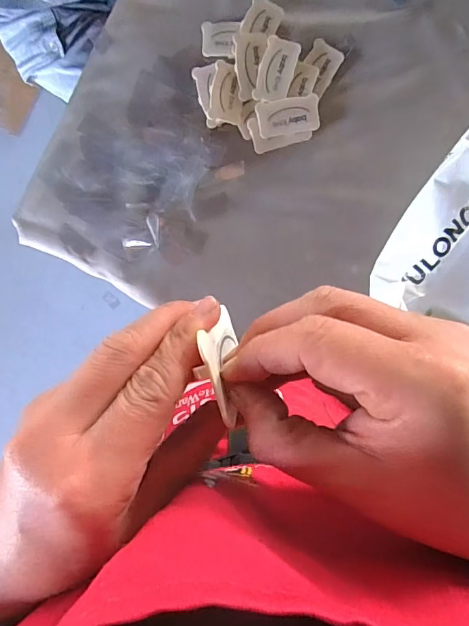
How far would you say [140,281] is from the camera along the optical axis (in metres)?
0.541

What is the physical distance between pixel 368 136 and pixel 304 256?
167 mm

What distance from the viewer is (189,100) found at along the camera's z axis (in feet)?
1.759

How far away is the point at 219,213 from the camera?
21.21 inches

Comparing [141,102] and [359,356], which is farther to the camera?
[141,102]

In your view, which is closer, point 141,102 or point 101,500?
point 101,500

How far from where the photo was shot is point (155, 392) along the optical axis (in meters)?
0.157

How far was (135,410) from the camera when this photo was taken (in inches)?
6.06

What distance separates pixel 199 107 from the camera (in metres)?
0.535

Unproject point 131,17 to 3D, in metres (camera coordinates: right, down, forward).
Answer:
(-0.130, -0.375, 0.539)

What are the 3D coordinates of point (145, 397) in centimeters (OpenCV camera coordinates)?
(-3.3, 3.1, 15.6)

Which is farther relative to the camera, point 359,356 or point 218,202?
point 218,202

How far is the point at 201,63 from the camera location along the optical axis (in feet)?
1.747

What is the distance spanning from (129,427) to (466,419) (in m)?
0.110

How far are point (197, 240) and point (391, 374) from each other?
432 mm

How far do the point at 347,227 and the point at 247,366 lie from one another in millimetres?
406

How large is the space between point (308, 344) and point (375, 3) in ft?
1.866

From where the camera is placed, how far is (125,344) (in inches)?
6.45

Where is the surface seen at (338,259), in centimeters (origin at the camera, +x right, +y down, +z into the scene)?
(13.0, -6.7, 53.0)

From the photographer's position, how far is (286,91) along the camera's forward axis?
0.521m

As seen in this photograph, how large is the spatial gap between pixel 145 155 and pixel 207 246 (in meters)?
0.140
